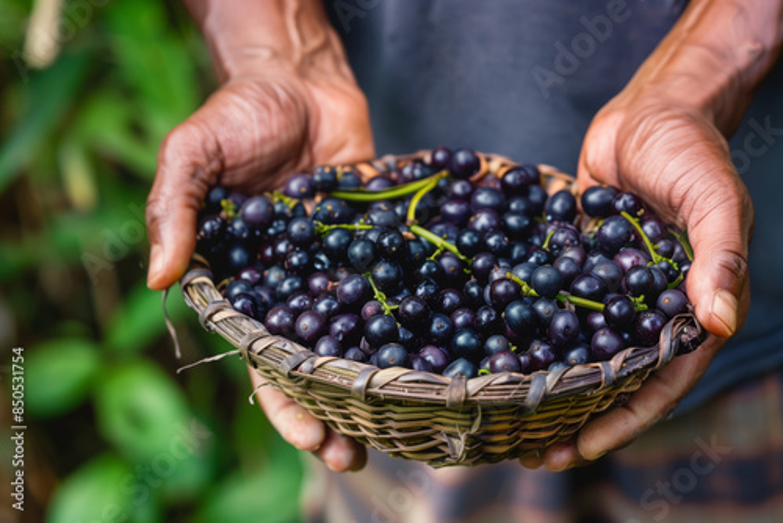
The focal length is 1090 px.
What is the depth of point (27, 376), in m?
0.75
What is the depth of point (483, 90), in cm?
74.8
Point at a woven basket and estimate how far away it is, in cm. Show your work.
Pixel: (434, 396)
Opposite edges: (204, 326), (697, 345)
Apparent span = √((697 - 204)² + (345 - 326)²) = 493 px
True span ≈ 22.2 cm
Depth = focal length × true span / apparent span = 1090 × 22.2 / 493 = 49.1 cm
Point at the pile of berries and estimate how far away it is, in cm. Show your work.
Pixel: (447, 265)
Opposite edges: (198, 246), (681, 284)
Apparent span = √((681 - 198)² + (284 - 246)²) = 484 px
True span ≈ 24.8 cm
Depth = focal length × true span / apparent span = 1090 × 24.8 / 484 = 55.9 cm
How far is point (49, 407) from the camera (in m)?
0.76
